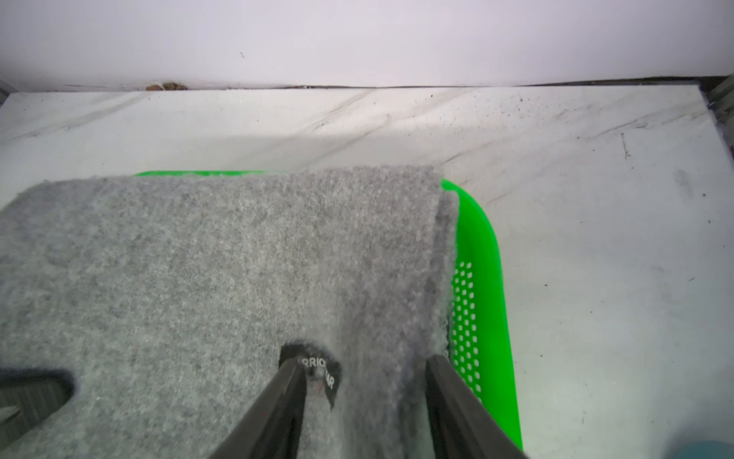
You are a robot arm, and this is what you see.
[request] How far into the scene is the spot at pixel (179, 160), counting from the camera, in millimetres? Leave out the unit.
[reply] 372
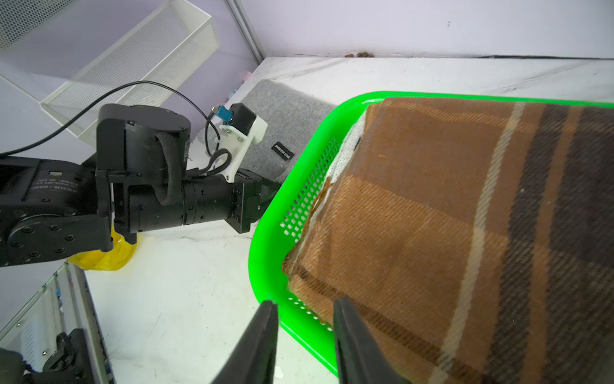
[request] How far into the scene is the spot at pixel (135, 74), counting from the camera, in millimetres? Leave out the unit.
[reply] 474
